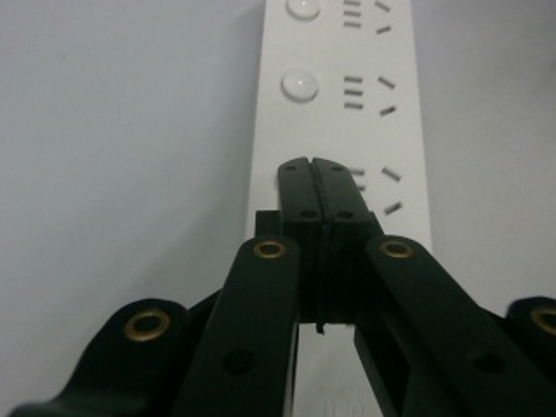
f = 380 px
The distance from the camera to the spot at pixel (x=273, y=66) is 0.156 m.
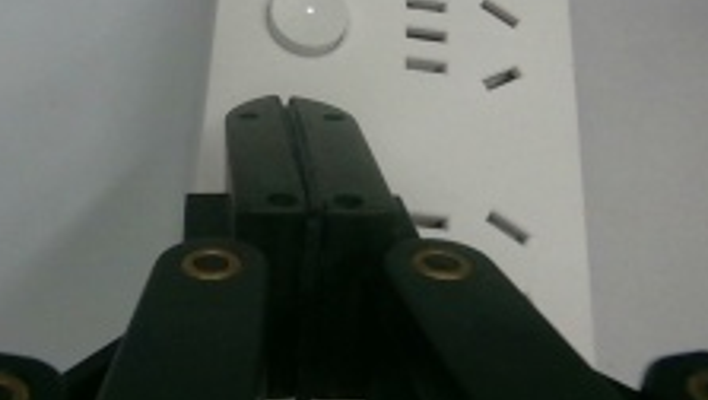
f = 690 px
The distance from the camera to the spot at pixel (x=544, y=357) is 0.065 m.
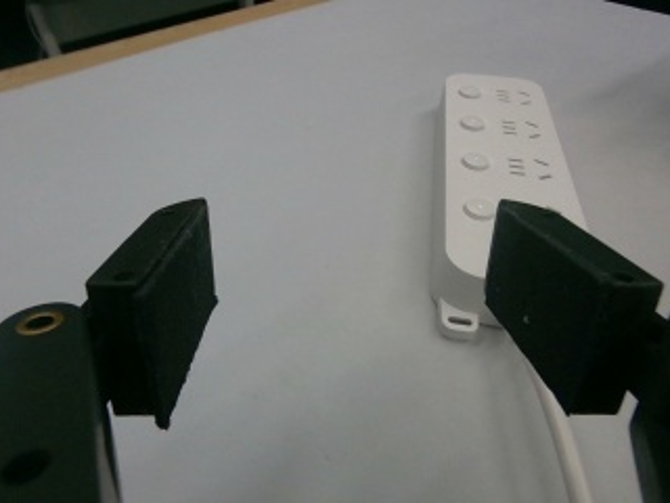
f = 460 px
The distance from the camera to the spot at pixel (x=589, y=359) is 0.079 m.
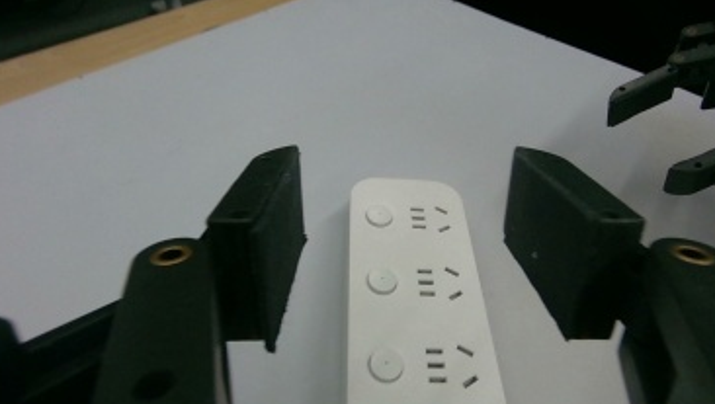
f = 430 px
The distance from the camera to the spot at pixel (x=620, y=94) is 0.240 m.
